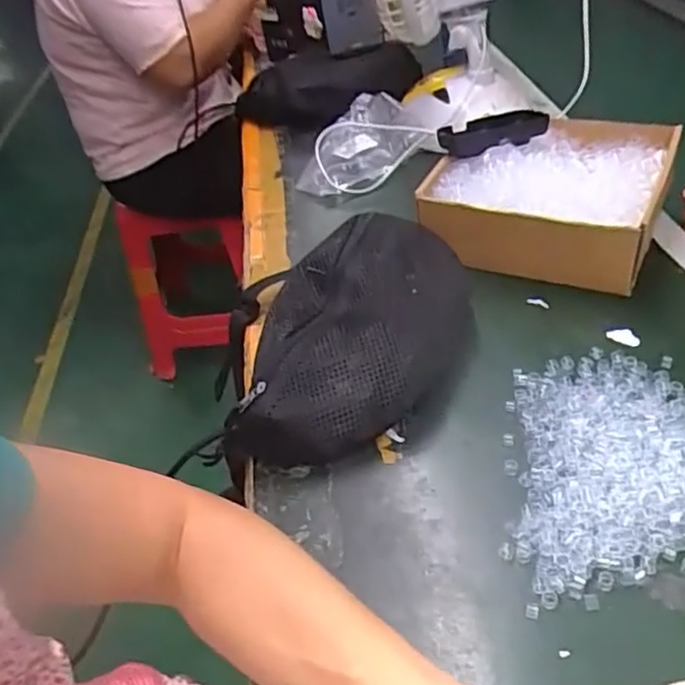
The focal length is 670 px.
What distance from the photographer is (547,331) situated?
1.822ft

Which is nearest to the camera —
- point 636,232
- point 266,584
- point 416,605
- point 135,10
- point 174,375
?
point 266,584

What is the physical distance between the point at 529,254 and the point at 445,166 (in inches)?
5.25

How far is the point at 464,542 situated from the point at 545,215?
0.30 m

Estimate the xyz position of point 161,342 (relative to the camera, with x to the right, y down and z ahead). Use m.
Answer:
(-0.429, -0.001, 1.575)

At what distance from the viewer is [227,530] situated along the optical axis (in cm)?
38.1

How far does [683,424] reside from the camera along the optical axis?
1.482ft

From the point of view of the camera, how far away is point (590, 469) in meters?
0.43

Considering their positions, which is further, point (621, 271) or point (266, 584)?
point (621, 271)

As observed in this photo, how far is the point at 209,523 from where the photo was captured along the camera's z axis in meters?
0.38

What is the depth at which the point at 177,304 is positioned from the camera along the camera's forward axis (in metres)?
1.78

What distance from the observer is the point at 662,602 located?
37.8cm

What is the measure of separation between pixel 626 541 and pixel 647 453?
0.07 meters

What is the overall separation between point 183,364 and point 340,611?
1.29m

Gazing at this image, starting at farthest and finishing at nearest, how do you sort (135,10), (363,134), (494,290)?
(135,10) → (363,134) → (494,290)

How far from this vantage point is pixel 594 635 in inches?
14.61

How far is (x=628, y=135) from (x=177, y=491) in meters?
0.56

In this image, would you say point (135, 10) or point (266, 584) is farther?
point (135, 10)

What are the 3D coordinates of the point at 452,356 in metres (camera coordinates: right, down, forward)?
(0.089, 0.011, 0.540)

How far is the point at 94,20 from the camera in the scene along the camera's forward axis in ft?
3.63

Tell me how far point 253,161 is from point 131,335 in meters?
1.41

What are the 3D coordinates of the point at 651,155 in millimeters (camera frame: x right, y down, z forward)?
(296, -180, 638)

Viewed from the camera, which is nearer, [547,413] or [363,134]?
[547,413]
